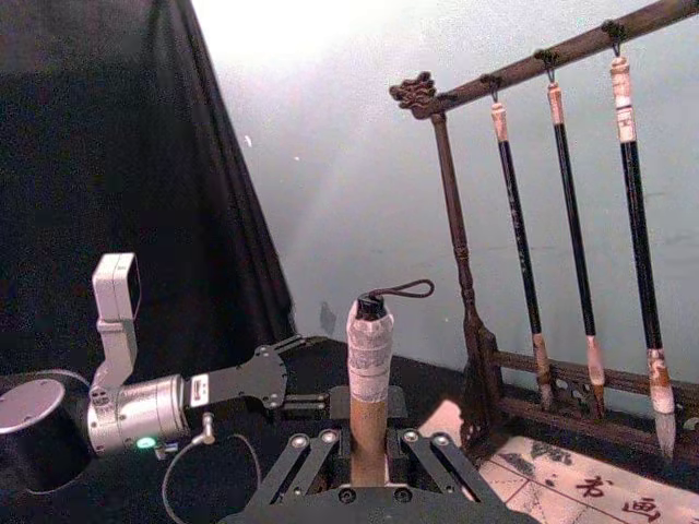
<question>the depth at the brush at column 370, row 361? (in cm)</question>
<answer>Roughly 12.2 cm from the viewpoint.</answer>
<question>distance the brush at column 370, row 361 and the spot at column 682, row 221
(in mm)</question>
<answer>My estimate is 369 mm.</answer>
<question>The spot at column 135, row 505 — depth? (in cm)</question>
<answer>Its depth is about 54.6 cm.</answer>
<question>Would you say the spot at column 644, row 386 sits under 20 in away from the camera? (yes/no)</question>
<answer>Yes</answer>
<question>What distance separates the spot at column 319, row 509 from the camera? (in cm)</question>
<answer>Approximately 9.4 cm.</answer>
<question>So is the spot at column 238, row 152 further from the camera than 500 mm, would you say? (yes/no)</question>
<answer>Yes</answer>
